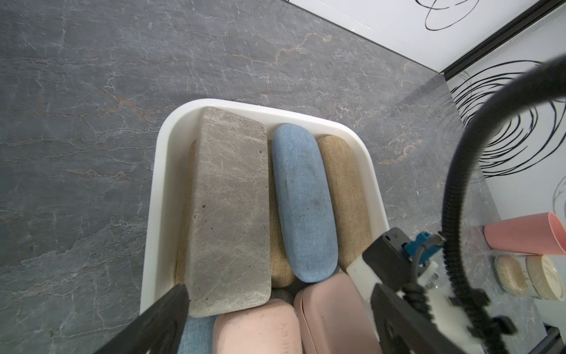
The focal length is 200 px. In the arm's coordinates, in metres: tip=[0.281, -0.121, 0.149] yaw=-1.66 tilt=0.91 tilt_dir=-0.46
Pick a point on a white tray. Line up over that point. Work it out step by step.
White tray: pixel (177, 132)
Going straight down, the gripper lands at: (244, 278)
Offset right in the image ≈ -0.066 m
Offset up in the image ≈ 0.116 m
Image right, in the arm's axes = (cos(yaw), sin(yaw)) = (cos(-1.66), sin(-1.66)) = (-0.089, -0.996)
Image up, in the arm's axes = (-sin(yaw), cos(yaw)) = (0.996, -0.089)
Move = offset right * image right + offset up * image up = -0.066 * (-0.089, -0.996) + 0.116 * (0.996, -0.089) = (0.121, 0.055) m
New position = tip + move = (0.281, -0.121) + (0.121, 0.055) = (0.402, -0.066) m
Distance to move = sqrt(0.121^2 + 0.055^2) = 0.133 m
Lined up already (within 0.02 m)? 0.133 >= 0.02, so no
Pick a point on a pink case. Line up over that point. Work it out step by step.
Pink case: pixel (260, 329)
Going straight down, the gripper lands at: (244, 278)
Offset right in the image ≈ 0.015 m
Offset up in the image ≈ -0.034 m
Image right, in the arm's axes = (cos(yaw), sin(yaw)) = (cos(-1.66), sin(-1.66)) = (-0.089, -0.996)
Image up, in the arm's axes = (-sin(yaw), cos(yaw)) = (0.996, -0.089)
Move = offset right * image right + offset up * image up = 0.015 * (-0.089, -0.996) + (-0.034) * (0.996, -0.089) = (-0.035, -0.012) m
New position = tip + move = (0.281, -0.121) + (-0.035, -0.012) = (0.246, -0.133) m
Distance to move = sqrt((-0.035)^2 + (-0.012)^2) = 0.037 m
Lined up already (within 0.02 m)? 0.037 >= 0.02, so no
